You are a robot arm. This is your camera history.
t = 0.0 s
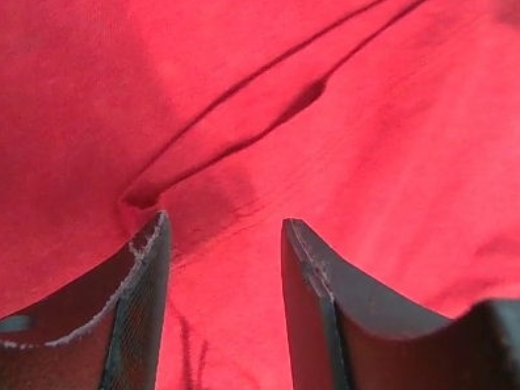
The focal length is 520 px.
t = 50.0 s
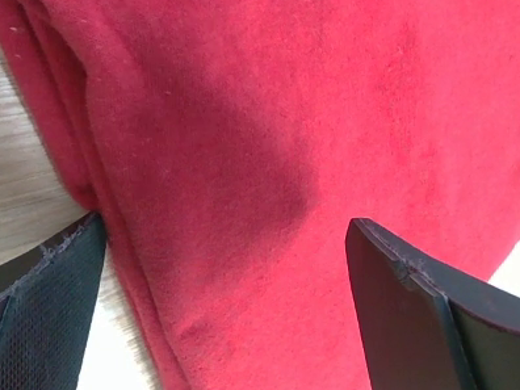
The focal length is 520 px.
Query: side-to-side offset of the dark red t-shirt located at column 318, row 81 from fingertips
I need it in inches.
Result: Right by 1.1 inches
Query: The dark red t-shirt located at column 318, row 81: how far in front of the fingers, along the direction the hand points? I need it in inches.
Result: 1.3 inches
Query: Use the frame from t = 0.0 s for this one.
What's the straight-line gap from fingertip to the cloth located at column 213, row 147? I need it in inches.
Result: 1.0 inches
